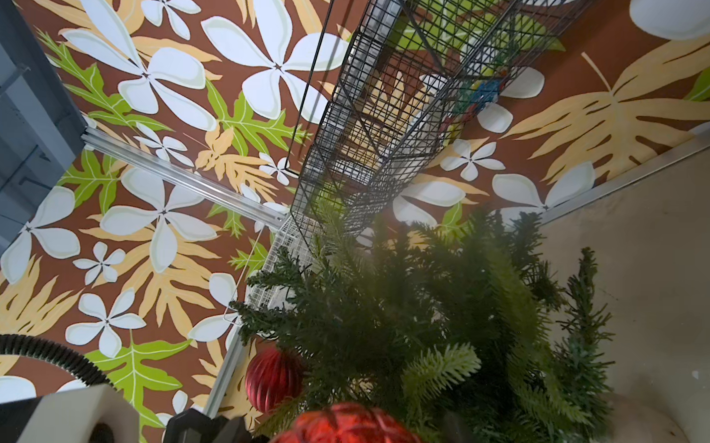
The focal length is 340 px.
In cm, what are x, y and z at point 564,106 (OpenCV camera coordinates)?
(26.8, -13.6, 45.5)

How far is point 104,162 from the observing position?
0.843m

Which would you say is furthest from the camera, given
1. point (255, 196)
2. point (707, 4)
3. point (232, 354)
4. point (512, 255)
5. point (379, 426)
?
point (255, 196)

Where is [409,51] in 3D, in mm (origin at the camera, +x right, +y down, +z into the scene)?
(68, -198, 440)

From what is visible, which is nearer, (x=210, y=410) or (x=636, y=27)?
(x=636, y=27)

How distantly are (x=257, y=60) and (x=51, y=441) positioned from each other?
0.518 metres

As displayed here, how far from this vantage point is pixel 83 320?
702 mm

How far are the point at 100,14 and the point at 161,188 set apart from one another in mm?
430

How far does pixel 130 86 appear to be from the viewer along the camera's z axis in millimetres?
642

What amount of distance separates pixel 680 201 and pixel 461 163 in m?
0.275

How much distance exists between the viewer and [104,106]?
0.731 m

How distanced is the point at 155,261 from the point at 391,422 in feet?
2.882

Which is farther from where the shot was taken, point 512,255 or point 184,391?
point 184,391

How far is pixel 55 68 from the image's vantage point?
65.9cm

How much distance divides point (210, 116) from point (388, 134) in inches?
13.95

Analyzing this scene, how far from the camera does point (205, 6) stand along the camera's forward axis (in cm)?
46.3

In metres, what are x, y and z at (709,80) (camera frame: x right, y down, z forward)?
(0.376, -0.138, 0.384)

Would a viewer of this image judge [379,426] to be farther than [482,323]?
No

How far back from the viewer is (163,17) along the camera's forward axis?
0.496m

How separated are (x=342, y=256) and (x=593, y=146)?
410mm

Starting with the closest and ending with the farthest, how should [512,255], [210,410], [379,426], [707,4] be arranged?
[379,426], [512,255], [707,4], [210,410]

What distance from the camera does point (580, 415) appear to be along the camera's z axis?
17.5 cm

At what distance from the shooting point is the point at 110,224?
794mm
